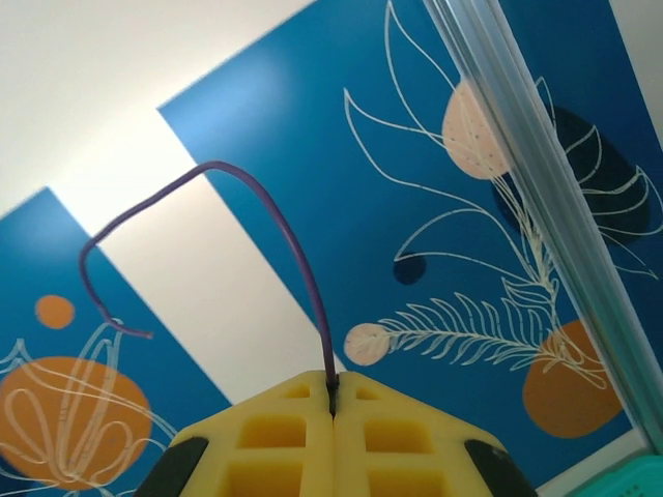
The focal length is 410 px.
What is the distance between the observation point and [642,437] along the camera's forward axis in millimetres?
510

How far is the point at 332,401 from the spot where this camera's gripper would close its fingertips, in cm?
1.7

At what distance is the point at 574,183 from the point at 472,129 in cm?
10.7

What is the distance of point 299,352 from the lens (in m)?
0.433

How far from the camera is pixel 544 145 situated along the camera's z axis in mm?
374

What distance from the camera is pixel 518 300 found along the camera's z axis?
44.7cm

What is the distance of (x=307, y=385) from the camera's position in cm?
8.3

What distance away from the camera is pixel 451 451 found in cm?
6.1

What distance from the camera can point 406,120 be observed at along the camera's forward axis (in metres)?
0.387

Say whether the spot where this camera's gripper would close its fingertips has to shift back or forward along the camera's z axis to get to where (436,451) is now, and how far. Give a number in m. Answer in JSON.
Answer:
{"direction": "back", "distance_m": 0.032}

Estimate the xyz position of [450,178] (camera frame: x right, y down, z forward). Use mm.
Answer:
(120, -70, 405)

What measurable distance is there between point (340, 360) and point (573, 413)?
0.304 m

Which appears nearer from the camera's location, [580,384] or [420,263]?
[420,263]

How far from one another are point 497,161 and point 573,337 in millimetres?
230

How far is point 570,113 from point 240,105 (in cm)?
28.3

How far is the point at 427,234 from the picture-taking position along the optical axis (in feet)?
1.367

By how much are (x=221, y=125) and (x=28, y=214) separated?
0.638 feet

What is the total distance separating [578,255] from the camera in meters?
0.418

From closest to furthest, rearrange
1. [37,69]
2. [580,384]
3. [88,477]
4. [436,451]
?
[436,451], [37,69], [88,477], [580,384]

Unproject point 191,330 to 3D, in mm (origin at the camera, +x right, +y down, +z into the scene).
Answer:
(-141, 84, 413)

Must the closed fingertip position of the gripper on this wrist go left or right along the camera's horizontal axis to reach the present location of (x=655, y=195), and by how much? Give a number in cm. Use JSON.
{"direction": "right", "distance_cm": 24.8}

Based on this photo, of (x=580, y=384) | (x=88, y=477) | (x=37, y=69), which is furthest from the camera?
(x=580, y=384)

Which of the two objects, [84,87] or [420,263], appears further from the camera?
[420,263]

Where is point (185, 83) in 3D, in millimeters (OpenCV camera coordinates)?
(-127, -146, 358)

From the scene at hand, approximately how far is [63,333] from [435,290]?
0.379m

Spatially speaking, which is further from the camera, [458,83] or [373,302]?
[373,302]

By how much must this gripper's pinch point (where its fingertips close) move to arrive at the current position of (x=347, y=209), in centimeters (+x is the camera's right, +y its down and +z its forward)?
(1.6, -7.2, 30.7)
